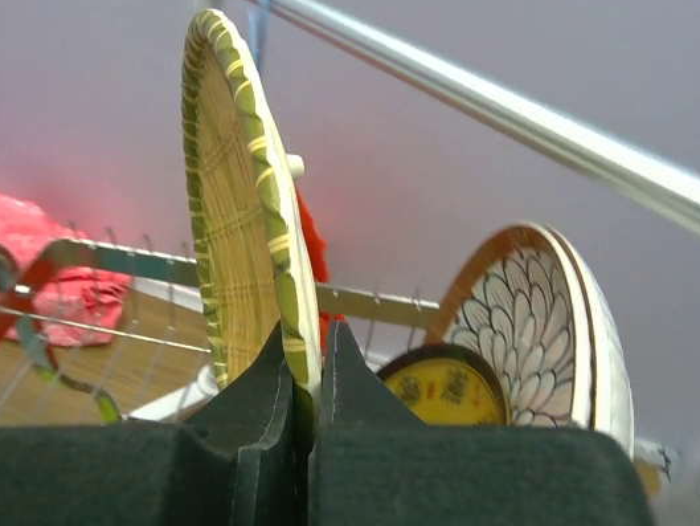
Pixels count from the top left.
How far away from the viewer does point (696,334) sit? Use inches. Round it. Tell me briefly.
In camera coordinates, point (696,334) has a depth of 25 in.
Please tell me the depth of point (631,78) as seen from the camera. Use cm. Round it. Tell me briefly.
Point (631,78) sits 49 cm from the camera.
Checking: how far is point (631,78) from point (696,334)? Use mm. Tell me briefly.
The actual distance between point (631,78) and point (696,334) is close to 339 mm.
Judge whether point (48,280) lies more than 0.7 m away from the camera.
No
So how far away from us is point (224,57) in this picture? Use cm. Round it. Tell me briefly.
The range from the camera to point (224,57) is 12 cm.
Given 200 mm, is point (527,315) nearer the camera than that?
No
